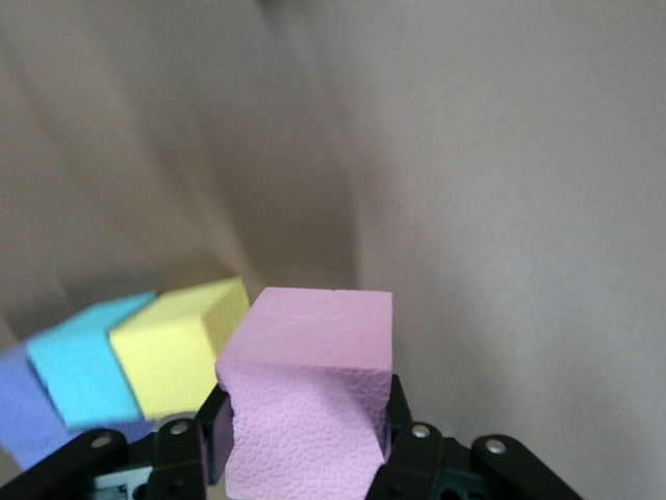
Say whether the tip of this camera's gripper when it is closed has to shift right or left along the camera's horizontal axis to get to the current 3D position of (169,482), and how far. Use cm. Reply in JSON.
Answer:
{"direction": "left", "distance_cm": 2.5}

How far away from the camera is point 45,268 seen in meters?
0.300

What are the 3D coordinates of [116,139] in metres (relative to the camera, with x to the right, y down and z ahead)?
(-0.144, -0.075, 0.261)

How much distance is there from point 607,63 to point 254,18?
0.628 ft

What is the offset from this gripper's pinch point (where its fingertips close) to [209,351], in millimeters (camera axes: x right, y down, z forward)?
(-61, -7, 63)

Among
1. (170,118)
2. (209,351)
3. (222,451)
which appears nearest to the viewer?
(222,451)

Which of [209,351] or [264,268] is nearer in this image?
[209,351]

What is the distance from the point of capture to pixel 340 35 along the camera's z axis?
22.3 centimetres

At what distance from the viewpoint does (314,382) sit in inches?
5.13

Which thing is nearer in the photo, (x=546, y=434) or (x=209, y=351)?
(x=209, y=351)

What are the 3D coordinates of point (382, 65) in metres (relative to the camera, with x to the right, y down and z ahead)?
(0.026, -0.106, 0.224)

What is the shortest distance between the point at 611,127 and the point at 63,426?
379 millimetres

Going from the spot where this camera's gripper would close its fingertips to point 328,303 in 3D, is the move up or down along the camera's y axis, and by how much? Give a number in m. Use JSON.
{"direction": "up", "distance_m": 0.041}

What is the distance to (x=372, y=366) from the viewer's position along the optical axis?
12.9 cm

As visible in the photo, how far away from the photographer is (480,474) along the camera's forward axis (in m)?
0.103

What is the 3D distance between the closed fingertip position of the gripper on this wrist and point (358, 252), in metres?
0.117

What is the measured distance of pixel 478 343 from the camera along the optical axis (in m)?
0.265

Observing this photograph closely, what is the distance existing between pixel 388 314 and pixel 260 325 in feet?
0.171

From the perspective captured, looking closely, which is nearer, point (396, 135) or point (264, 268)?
point (396, 135)

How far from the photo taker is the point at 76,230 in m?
0.286

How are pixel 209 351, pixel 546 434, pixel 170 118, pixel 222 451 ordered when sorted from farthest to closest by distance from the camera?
pixel 546 434, pixel 170 118, pixel 209 351, pixel 222 451

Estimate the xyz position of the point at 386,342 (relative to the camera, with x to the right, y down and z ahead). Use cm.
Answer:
(1.8, 3.1, 14.4)

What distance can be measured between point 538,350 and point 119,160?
0.302 meters

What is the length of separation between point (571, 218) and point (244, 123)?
0.203 m

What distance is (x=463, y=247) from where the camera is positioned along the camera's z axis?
0.248m

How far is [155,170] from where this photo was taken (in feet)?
0.864

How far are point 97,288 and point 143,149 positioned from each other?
0.113 metres
